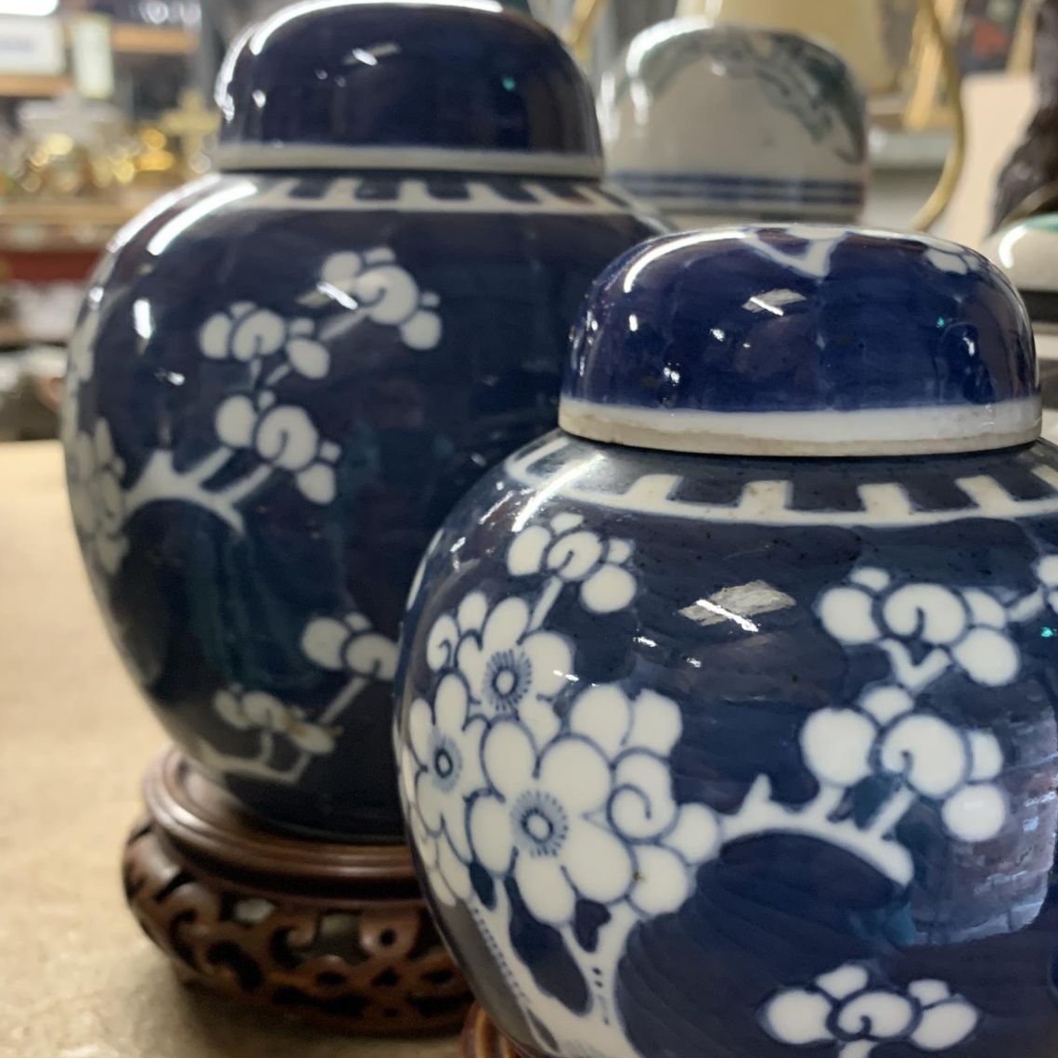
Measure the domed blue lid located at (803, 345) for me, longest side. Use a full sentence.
The maximum extent of the domed blue lid located at (803, 345) is roughly 0.078 m.
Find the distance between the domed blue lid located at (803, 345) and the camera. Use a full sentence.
The picture puts the domed blue lid located at (803, 345) at a depth of 0.337 m.
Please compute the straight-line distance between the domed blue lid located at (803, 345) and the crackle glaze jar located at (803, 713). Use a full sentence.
The crackle glaze jar located at (803, 713) lies at a distance from the domed blue lid located at (803, 345) of about 0.062 m.
